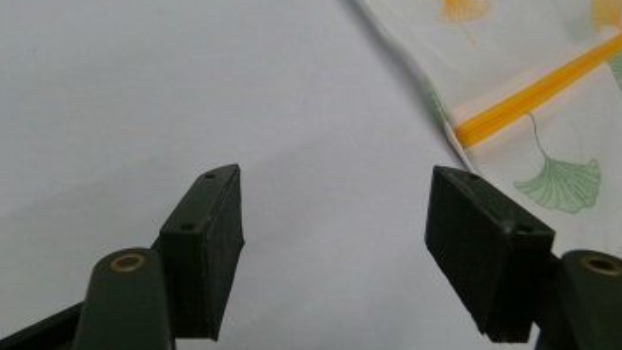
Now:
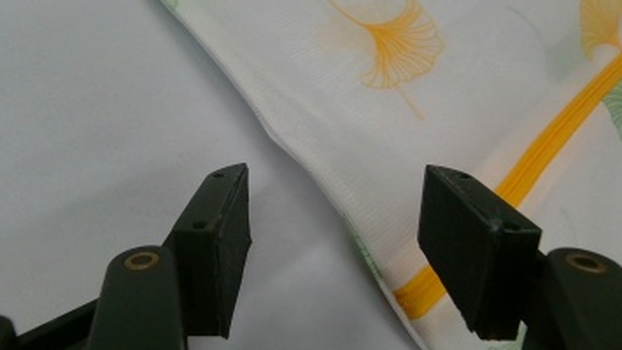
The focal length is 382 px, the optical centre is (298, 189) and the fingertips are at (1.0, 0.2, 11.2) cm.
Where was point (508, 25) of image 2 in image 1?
[538, 2]
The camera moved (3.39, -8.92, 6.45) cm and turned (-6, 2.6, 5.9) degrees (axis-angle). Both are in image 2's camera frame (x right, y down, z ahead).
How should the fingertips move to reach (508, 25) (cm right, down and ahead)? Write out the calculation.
In image 1: (538, 2)
Lens distortion: small
With the camera's turn undone = (538, 2) rotated by (6, -2.6, -5.9) degrees = (505, -69)
Disparity in y = -69 − 25 = -94 px
Pixels from centre = -69 − 189 = -258 px
Depth = (focal length × move down − pixels from centre × move ahead) / disparity = (382 × (-8.92) − (-258) × 6.45) / (-94) = (-3407.44 − (-1664.1)) / (-94) = -1743.34 / (-94) = 18.5 cm
Right of the camera ≈ 10.3 cm
Down from the camera ≈ -8.1 cm
From the fingertips = (right, down, depth) − fingertips = (10.3, -8.1, 18.5) − (1.0, 0.2, 11.2) = (9.3, -8.3, 7.3) cm
Is that point where the fingertips would close? no
